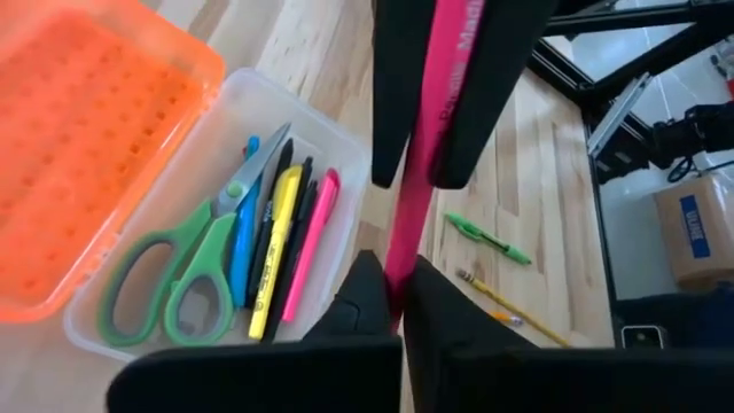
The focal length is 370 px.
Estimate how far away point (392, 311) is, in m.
0.092
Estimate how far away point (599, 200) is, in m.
0.603
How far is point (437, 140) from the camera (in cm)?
7.1
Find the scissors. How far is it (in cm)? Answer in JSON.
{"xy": [208, 224], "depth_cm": 25.5}
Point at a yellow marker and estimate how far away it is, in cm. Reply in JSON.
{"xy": [287, 187], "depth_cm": 29.5}
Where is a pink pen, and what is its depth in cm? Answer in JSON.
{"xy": [329, 184], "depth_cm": 32.6}
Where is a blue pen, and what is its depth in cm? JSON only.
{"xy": [248, 207], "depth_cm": 27.4}
